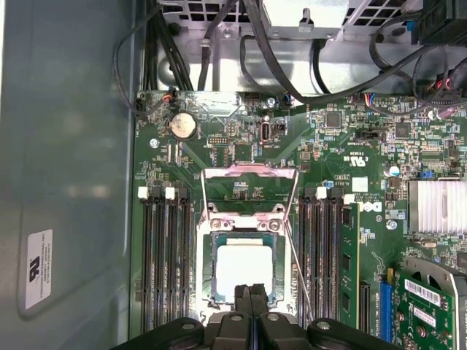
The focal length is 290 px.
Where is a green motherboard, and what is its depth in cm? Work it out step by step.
Location: (250, 165)
Edges: (132, 213), (410, 219)
Span in the image = √((410 - 132)² + (219 - 213)²) = 278 px
True span ≈ 22.7 cm
Depth = focal length × true span / span in the image = 290 × 22.7 / 278 = 23.7 cm
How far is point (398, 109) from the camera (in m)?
0.24
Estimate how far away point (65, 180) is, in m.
0.14
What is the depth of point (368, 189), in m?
0.24
